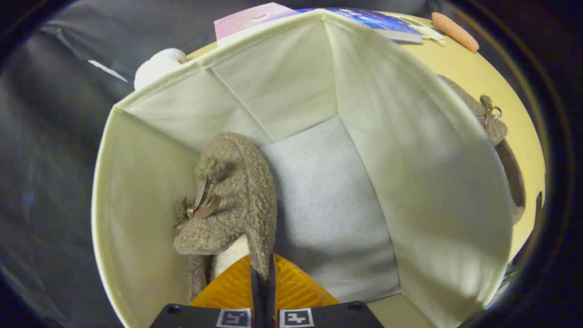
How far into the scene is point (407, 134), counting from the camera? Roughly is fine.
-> 4 inches
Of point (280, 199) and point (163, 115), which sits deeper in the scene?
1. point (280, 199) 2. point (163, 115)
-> 1.
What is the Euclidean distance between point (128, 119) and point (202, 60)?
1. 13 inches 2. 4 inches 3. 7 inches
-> 2.
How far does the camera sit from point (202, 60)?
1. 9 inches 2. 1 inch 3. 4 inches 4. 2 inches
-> 3.
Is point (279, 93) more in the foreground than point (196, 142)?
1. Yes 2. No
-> 1.
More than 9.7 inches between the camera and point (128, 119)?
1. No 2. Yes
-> 1.
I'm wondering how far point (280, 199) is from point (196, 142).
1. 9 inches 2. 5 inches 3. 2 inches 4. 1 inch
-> 2.
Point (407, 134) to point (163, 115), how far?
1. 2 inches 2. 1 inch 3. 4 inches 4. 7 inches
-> 4.
